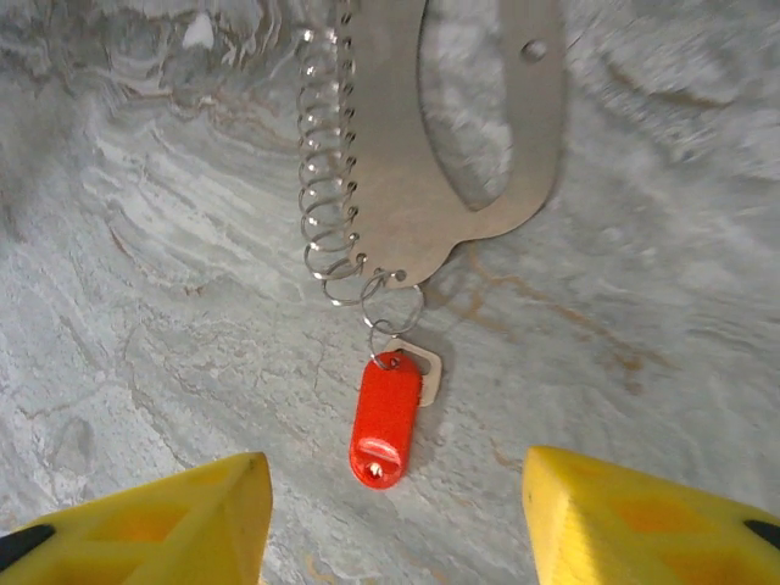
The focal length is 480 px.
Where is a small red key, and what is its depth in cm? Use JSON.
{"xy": [388, 401], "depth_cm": 16.6}
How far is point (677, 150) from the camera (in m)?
0.141
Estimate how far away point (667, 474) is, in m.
0.135
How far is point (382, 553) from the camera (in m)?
0.169
